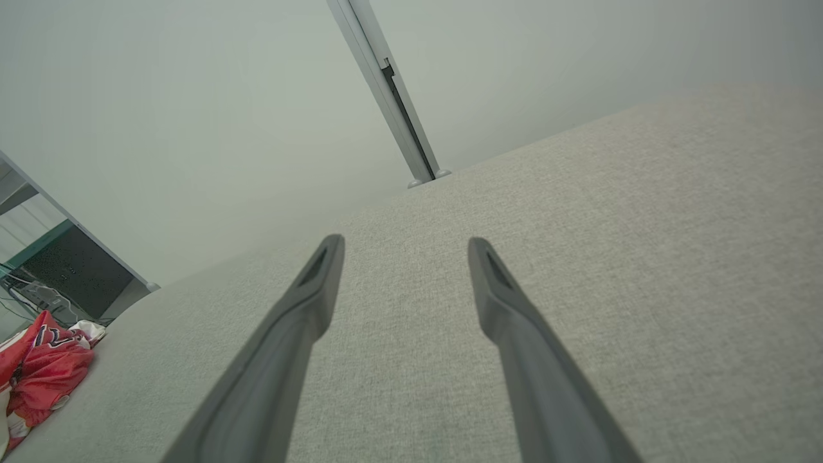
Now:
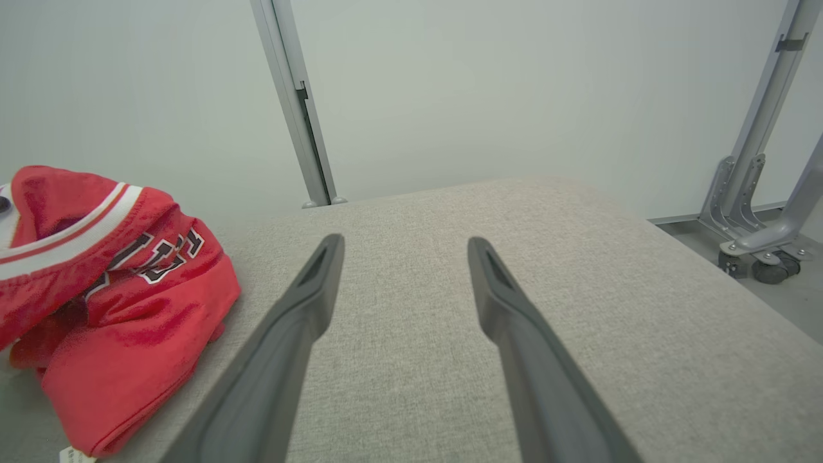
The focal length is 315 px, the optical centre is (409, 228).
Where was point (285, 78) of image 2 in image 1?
[368, 58]
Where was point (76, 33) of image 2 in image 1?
[188, 73]
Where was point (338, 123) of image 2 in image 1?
[429, 92]
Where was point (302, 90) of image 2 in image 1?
[387, 68]
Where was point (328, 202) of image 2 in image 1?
[431, 177]
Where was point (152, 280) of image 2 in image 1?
hidden
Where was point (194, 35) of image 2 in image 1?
[281, 43]
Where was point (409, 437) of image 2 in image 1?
[634, 429]
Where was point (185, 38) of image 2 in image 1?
[275, 49]
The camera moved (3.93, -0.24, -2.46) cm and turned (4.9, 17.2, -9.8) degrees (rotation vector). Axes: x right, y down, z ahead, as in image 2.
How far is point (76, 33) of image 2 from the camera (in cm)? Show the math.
Match in image 1: (188, 73)
Lens distortion: too large to triangulate
Estimated depth ≈ 52.9 cm
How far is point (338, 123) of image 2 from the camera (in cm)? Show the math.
Match in image 1: (429, 92)
Lens distortion: small
With the camera's turn undone = (429, 92) rotated by (-4.9, -17.2, 9.8) degrees = (355, 118)
Parallax in x = 355 - 338 = 17 px
Pixels from centre = 355 - 409 = -54 px
Depth = (focal length · move right - pixels from centre · move ahead) / parallax = (315 · 3.93 - (-54) · (-2.46)) / 17 = (1237.95 - 132.84) / 17 = 1105.11 / 17 = 65.0 cm
